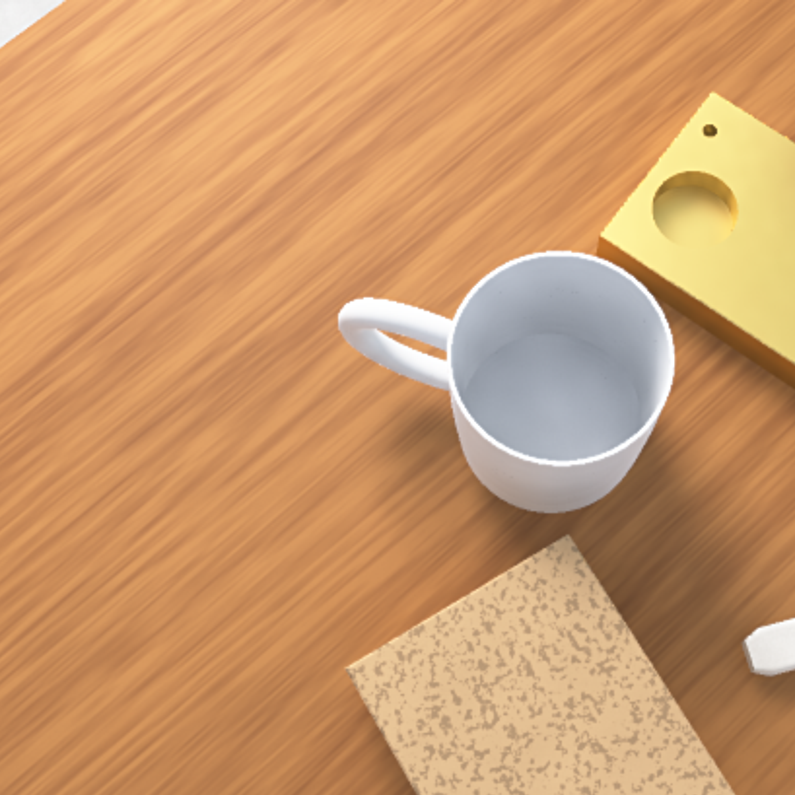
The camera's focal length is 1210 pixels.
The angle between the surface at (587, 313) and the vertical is 2 deg.
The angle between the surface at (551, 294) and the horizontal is 89 deg.
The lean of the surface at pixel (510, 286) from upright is 1 deg.
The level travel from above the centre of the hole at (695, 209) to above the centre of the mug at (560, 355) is 4 inches.
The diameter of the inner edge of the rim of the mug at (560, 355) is 3 inches.
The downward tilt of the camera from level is 71 deg.
